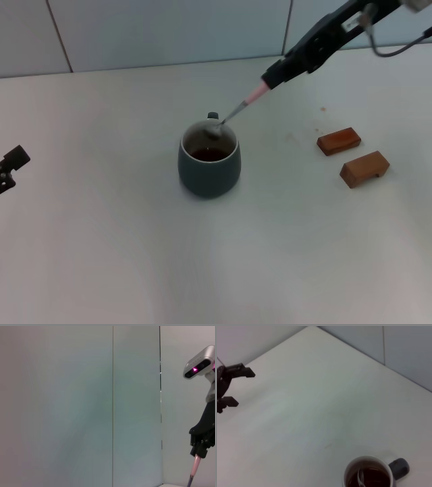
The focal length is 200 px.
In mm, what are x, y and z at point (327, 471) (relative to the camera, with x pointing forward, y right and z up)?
(432, 1, -137)

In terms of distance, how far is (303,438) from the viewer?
497 mm

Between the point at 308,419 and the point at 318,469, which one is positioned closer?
the point at 318,469

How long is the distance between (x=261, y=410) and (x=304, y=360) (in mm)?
222

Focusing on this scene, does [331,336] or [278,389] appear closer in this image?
[278,389]

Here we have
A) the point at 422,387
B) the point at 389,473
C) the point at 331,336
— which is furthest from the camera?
the point at 331,336

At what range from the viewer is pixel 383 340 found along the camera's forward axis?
515mm

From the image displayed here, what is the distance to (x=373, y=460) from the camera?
1.117ft

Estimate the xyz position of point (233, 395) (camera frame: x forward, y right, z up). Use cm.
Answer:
(66.2, -30.2, 3.6)

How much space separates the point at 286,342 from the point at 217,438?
1.384 ft

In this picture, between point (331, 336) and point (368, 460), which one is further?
point (331, 336)

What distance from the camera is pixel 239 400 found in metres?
0.639

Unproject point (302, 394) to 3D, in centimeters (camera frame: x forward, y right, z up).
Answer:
(58.8, -7.0, 3.7)

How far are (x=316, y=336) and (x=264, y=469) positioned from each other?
1.638ft

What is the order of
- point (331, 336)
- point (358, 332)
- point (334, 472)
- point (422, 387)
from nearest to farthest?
point (334, 472), point (422, 387), point (358, 332), point (331, 336)

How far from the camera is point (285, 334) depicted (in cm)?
79.2

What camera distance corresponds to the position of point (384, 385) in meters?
0.534

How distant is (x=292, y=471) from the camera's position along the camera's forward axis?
1.481ft

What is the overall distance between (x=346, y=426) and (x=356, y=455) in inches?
3.03

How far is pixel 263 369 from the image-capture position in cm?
70.6

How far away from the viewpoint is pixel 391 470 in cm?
33.2

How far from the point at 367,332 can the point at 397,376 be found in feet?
0.470

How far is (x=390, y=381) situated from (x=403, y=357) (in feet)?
0.225
